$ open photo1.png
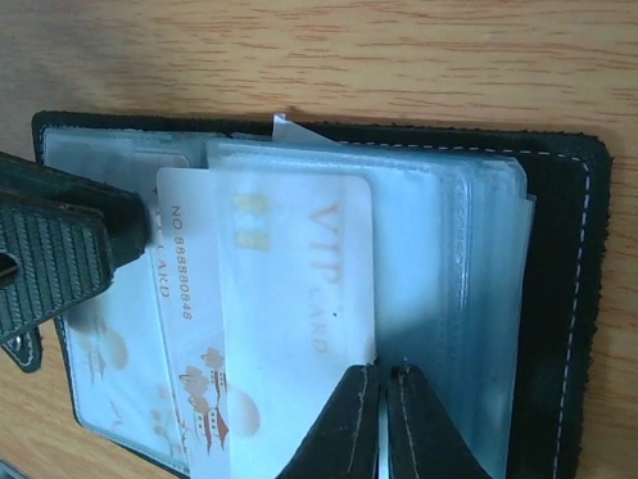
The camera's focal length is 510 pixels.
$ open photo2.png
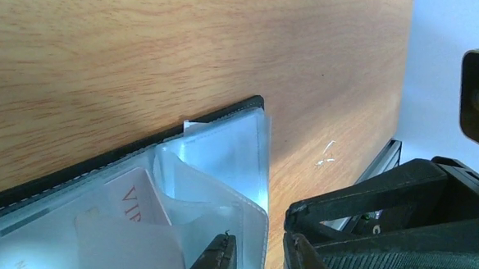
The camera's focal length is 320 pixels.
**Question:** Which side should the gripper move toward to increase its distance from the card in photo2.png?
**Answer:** Right

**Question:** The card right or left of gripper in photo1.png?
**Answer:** Left

